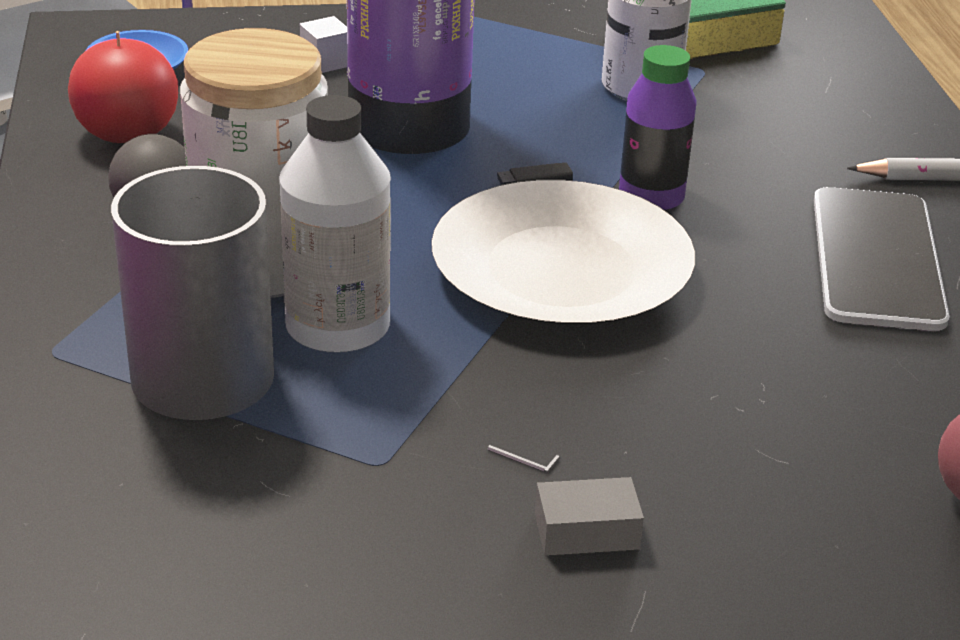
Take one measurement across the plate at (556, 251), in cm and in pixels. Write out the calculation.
Physical size ≈ 16.3 cm
Opposite edges: (433, 251), (693, 251)
Apparent size = 693 − 433 = 260 px
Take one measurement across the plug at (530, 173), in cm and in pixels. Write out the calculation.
Physical size ≈ 5.2 cm
Opposite edges: (497, 176), (572, 171)
Apparent size = √((572 − 497)² + (176 − 171)²) = 75 px
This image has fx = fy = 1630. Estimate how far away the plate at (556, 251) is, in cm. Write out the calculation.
Distance = focal length × physical size / apparent size = 1630 × 16.3 / 260 = 102.2 cm
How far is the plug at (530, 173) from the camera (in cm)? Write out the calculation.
Distance = focal length × physical size / apparent size = 1630 × 5.2 / 75 = 113.0 cm
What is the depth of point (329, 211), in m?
0.899
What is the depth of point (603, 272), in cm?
102.5
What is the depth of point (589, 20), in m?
1.342
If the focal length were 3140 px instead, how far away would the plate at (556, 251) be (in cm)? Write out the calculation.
Distance = focal length × physical size / apparent size = 3140 × 16.3 / 260 = 196.9 cm
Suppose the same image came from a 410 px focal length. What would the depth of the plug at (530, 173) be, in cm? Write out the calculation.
Distance = focal length × physical size / apparent size = 410 × 5.2 / 75 = 28.4 cm
